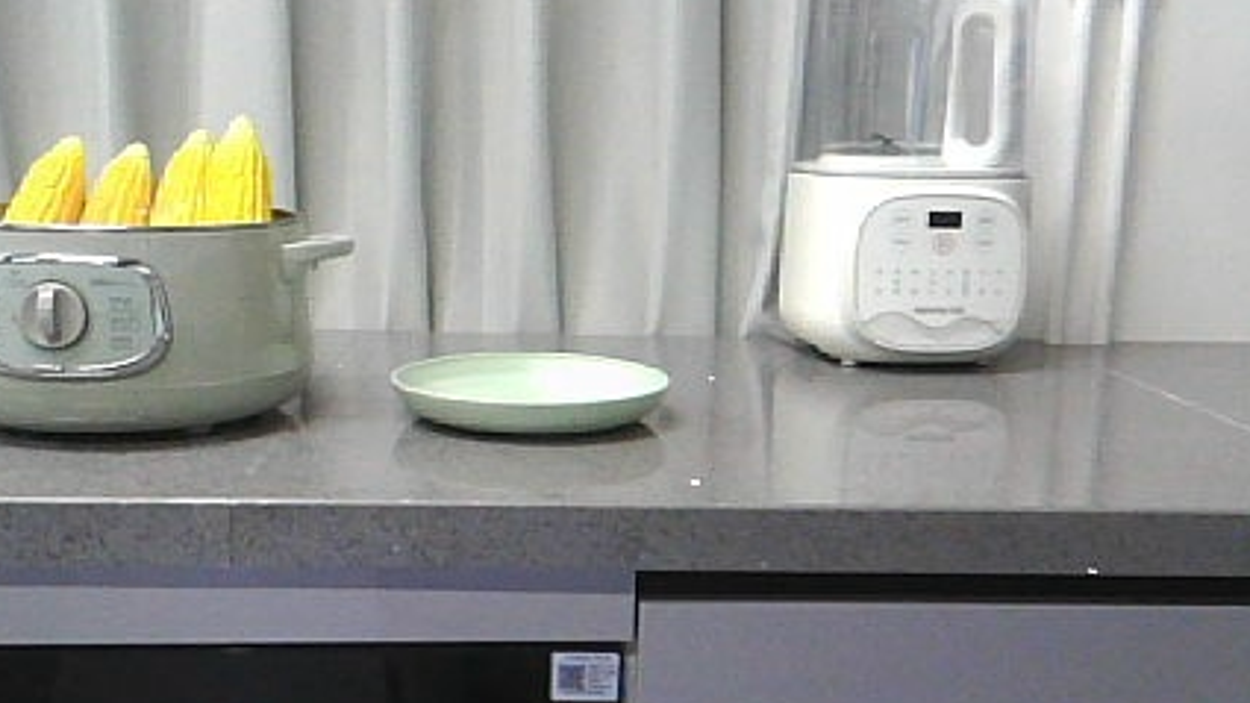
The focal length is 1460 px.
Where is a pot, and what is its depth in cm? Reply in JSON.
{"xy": [63, 325], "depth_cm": 90.9}
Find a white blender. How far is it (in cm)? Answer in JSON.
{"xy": [904, 186], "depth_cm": 121.2}
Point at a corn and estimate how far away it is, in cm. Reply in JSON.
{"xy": [48, 198], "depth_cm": 101.7}
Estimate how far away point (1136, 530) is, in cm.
85.8
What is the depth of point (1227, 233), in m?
1.480
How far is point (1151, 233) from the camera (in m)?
1.474
